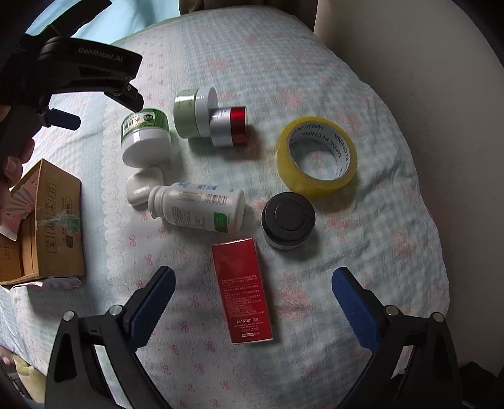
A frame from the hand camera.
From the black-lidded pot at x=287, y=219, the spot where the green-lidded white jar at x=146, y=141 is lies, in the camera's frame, 15 cm left, 9 cm up and 1 cm forward.
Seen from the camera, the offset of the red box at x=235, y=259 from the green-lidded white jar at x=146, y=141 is 11 cm right, 13 cm down and 1 cm back.
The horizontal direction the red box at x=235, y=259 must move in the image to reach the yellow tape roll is right.
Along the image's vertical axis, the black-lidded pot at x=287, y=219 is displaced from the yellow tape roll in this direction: down.
